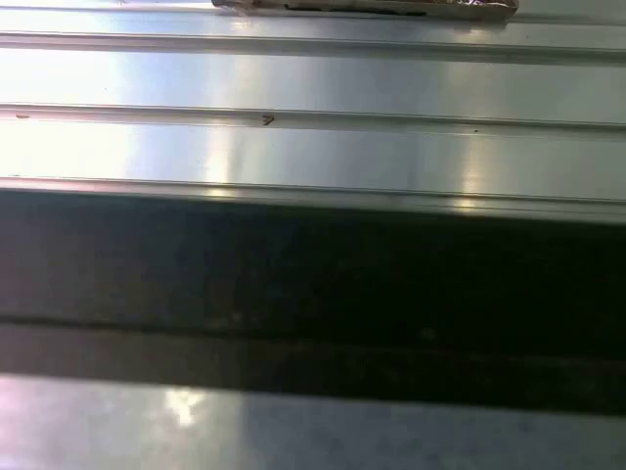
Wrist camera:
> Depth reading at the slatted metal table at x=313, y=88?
Its depth is about 0.206 meters.
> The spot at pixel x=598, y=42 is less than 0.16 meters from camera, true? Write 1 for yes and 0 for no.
0
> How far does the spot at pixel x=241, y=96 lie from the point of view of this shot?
About 0.206 meters from the camera.
